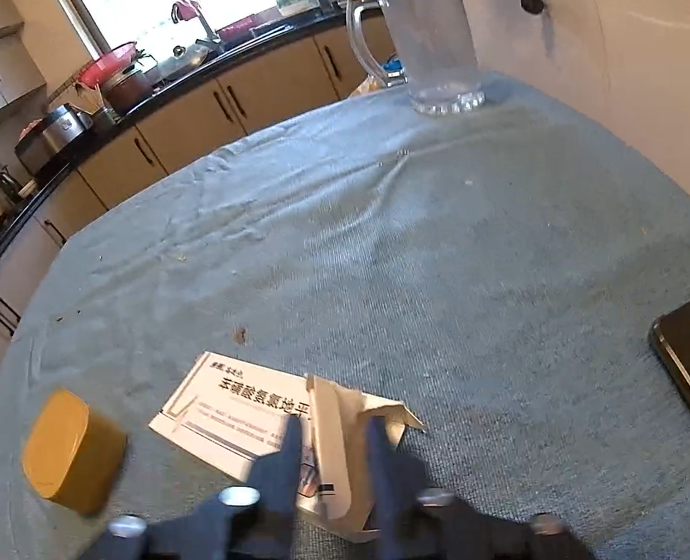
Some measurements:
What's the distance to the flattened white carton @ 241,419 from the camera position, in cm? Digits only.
14.2
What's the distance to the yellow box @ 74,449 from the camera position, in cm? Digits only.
13.6
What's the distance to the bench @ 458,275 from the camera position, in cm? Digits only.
18.0
